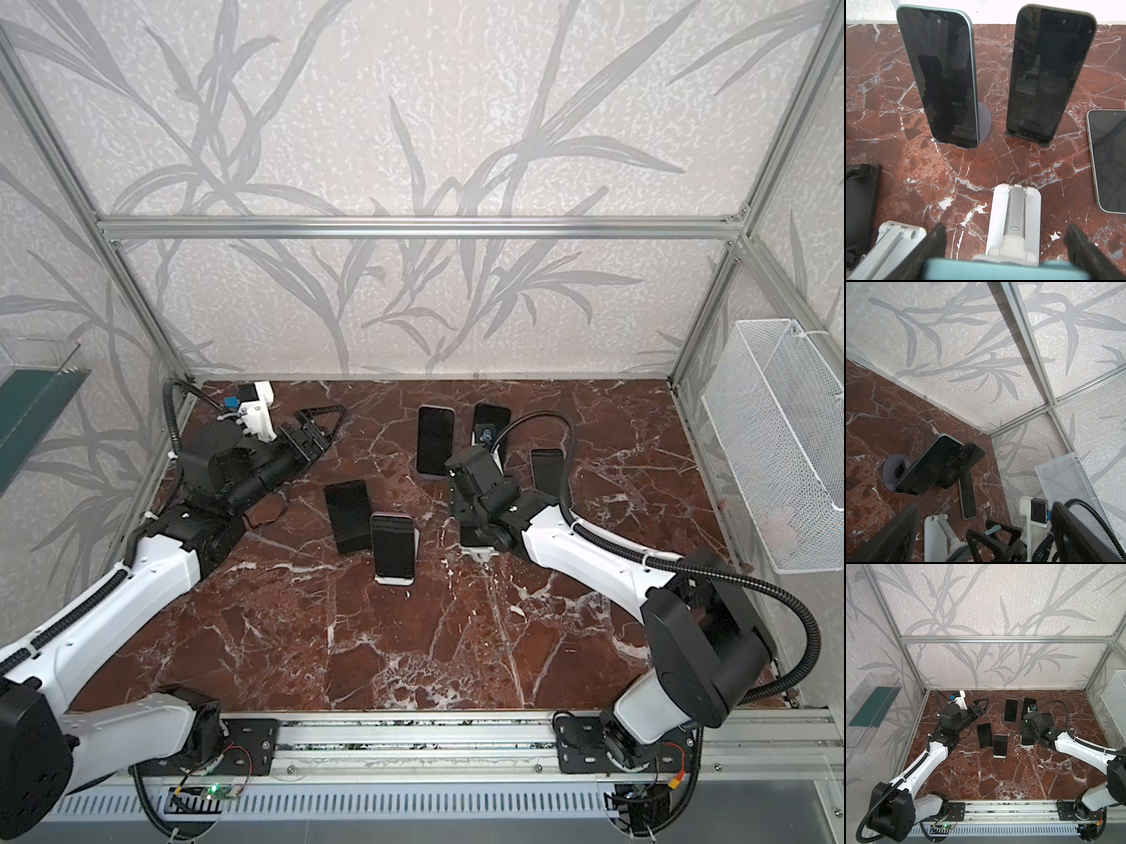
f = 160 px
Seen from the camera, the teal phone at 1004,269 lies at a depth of 6 centimeters.
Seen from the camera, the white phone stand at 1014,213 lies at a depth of 17 centimeters.
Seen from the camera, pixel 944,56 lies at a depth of 16 centimeters.
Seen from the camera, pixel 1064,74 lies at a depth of 16 centimeters.
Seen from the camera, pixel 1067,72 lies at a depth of 15 centimeters.
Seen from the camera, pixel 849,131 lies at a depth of 31 centimeters.
